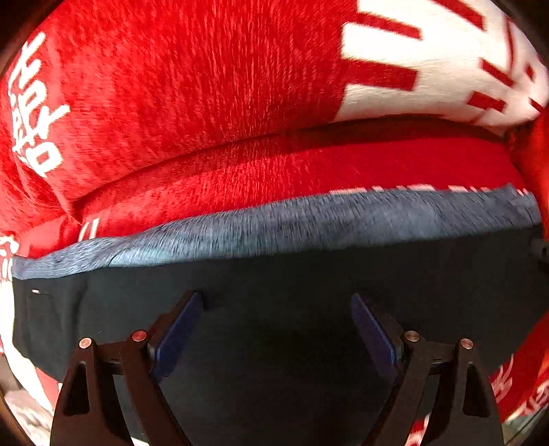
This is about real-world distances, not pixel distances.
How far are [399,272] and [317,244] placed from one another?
0.189 ft

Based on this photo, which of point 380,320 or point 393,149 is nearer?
point 380,320

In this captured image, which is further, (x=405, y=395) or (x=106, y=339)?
(x=106, y=339)

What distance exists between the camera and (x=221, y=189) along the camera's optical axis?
0.160m

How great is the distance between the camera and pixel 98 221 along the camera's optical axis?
170mm

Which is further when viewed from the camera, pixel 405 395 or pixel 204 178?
pixel 204 178

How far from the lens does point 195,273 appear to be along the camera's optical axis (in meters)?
0.135

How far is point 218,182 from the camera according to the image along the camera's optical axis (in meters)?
0.162

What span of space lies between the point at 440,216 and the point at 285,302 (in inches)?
5.14

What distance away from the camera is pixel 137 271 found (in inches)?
5.56

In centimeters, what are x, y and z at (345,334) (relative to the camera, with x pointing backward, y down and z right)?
(-11.0, 5.9, 4.1)

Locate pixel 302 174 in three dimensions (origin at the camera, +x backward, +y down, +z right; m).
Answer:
(-0.154, -0.044, 0.020)

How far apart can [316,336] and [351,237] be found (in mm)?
65

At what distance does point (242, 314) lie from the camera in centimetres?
12.2

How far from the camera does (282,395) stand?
0.099 m

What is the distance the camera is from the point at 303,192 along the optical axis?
15.0 cm

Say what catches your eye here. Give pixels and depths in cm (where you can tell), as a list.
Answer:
- black pants (274,281): 12.8 cm
- grey-blue heathered band (308,220)

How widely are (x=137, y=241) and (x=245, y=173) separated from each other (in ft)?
0.346
